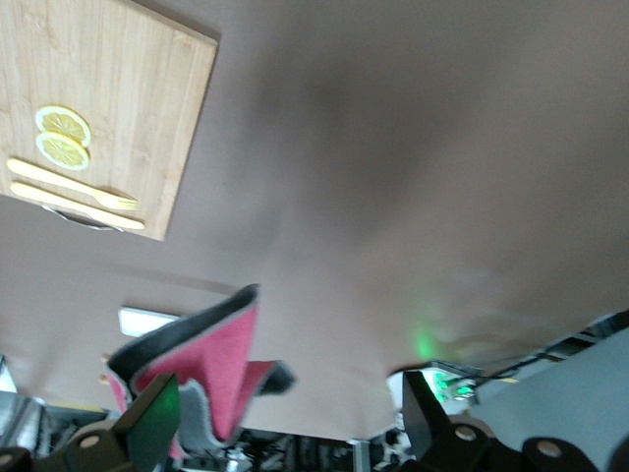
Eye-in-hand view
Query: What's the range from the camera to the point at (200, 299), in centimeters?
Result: 73.8
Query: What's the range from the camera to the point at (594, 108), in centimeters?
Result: 42.9
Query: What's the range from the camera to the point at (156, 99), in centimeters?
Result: 41.4
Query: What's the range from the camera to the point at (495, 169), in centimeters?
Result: 49.4
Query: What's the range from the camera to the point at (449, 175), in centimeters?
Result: 50.2
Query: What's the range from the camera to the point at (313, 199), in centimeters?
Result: 53.5
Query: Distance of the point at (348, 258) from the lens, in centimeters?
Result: 63.1
